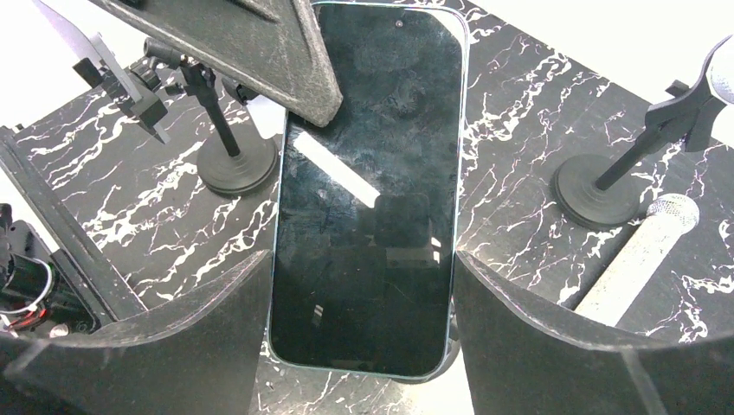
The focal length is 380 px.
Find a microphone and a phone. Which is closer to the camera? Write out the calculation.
Microphone: at (671, 220), depth ≈ 43.6 cm
Phone: at (363, 263), depth ≈ 14.1 cm
Comparison: 14.1 < 43.6
Answer: phone
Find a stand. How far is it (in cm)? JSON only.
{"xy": [597, 194], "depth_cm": 47.9}
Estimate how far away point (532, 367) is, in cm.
7.7
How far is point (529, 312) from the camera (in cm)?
8.6
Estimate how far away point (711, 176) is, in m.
0.51
